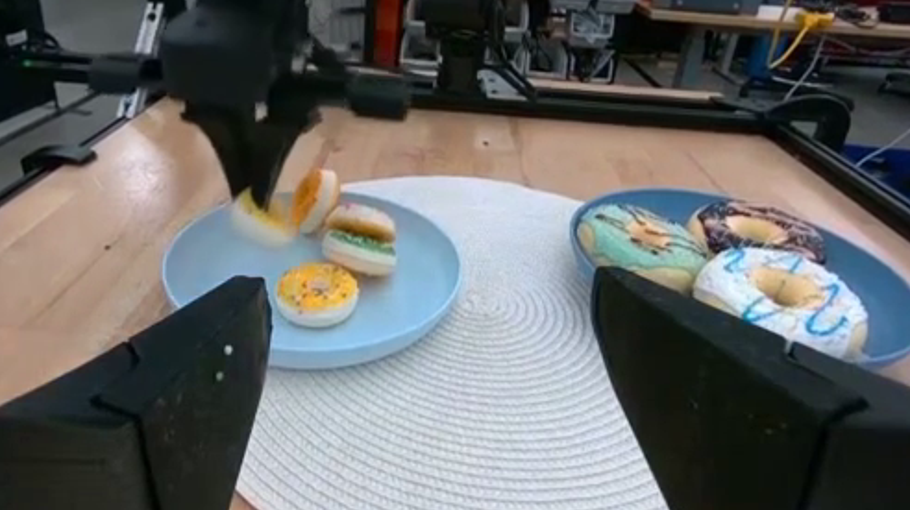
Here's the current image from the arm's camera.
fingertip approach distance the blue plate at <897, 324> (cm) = 18.7
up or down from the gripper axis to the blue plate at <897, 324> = down
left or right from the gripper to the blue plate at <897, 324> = right
